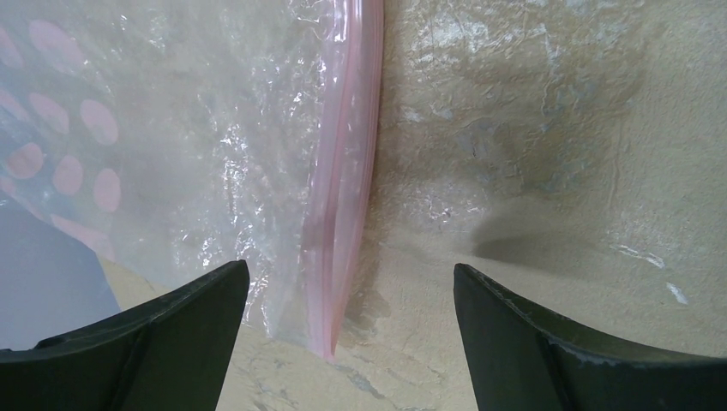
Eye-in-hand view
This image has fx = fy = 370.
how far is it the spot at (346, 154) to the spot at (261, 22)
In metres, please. approx. 0.067 m
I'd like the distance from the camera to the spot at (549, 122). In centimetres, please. approx. 12.4 cm
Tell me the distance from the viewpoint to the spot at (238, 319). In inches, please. approx. 5.4 in
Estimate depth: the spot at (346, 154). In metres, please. approx. 0.164 m
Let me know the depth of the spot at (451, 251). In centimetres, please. approx. 16.4 cm
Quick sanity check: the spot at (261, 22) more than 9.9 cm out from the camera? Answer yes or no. yes
